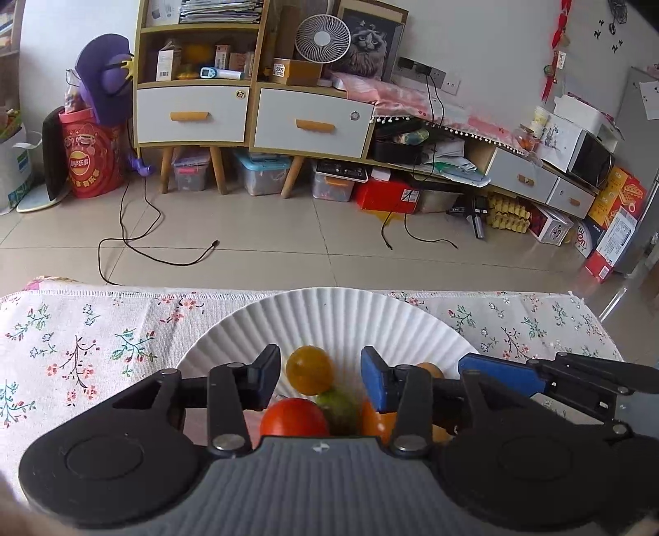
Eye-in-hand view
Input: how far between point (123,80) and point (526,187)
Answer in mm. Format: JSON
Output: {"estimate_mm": 1613}
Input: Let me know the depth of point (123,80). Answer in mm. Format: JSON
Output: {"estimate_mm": 652}
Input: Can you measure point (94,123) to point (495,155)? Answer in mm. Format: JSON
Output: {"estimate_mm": 1452}
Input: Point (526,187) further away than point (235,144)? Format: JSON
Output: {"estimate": true}
